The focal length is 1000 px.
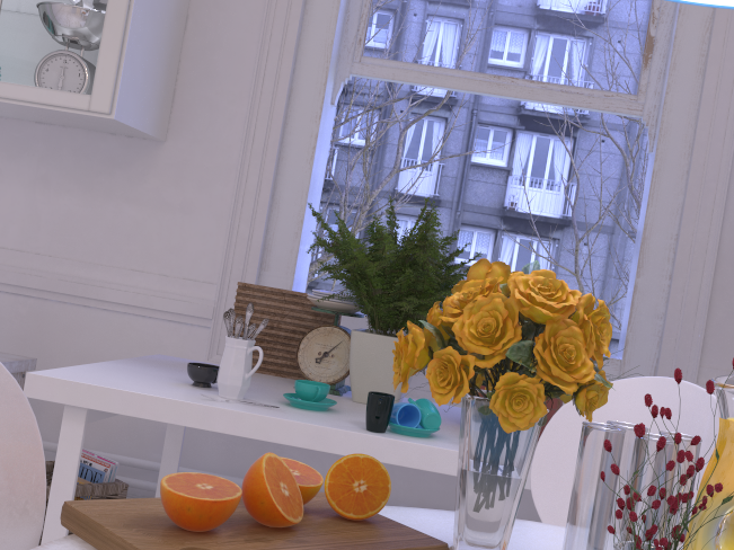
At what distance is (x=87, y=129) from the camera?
3156mm

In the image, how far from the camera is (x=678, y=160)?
115 inches

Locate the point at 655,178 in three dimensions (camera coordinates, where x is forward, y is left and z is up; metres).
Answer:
(2.93, -0.86, 0.29)

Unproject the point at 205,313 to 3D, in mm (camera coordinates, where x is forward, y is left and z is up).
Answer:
(3076, 487, -118)

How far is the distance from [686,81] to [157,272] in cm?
170

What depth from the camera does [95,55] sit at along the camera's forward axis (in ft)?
9.05

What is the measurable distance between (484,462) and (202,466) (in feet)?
7.08

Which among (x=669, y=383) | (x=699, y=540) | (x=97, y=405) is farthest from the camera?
(x=97, y=405)

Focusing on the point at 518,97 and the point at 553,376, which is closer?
the point at 553,376

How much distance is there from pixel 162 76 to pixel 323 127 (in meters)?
0.50

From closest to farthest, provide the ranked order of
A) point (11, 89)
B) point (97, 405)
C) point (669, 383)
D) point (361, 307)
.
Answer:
1. point (669, 383)
2. point (97, 405)
3. point (361, 307)
4. point (11, 89)

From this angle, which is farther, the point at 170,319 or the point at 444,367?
the point at 170,319

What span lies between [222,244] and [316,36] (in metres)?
0.70

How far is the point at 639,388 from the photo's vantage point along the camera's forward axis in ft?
5.57

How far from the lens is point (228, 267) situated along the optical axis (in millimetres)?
3084

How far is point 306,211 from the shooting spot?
3105 mm

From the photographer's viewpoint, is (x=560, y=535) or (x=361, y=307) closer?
(x=560, y=535)

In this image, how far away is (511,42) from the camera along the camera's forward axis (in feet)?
10.2

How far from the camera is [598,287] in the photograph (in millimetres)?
6173

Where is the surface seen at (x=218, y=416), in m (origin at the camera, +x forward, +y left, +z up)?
(2.04, 0.30, -0.28)

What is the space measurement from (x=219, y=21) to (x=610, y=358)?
1577mm

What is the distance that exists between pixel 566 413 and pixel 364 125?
484 cm

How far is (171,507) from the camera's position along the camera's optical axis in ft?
3.21
